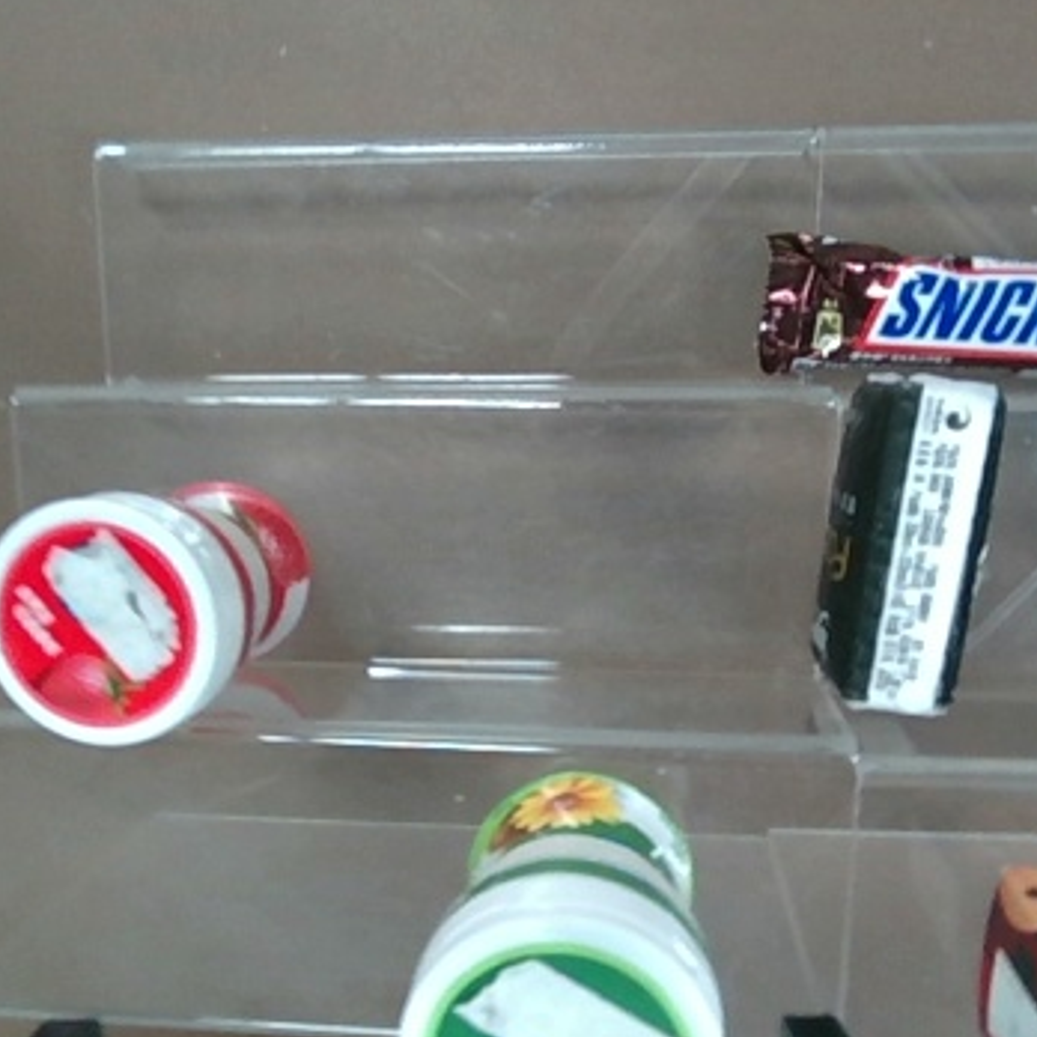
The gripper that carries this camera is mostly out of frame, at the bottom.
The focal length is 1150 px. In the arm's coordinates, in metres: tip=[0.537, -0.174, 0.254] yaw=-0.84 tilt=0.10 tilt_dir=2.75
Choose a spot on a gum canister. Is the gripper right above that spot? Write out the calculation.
Gum canister: pixel (561, 1026)
Going straight down, the gripper lands at: (484, 909)
Gap right in the image ≈ 0.014 m
Gap up in the image ≈ -0.016 m
Image right, in the arm's axes = (cos(yaw), sin(yaw)) = (cos(-0.84), sin(-0.84)) = (0.667, -0.745)
Image up, in the arm's axes = (-sin(yaw), cos(yaw)) = (0.745, 0.667)
Move = gap right × image right + gap up × image up = 0.014 × (0.667, -0.745) + (-0.016) × (0.745, 0.667) = (-0.003, -0.021) m
New position = tip + move = (0.537, -0.174) + (-0.003, -0.021) = (0.534, -0.195) m
Length of the move = √((-0.003)² + (-0.021)²) = 0.021 m
Lined up (within 0.02 m)? 0.021 ≥ 0.02, so no
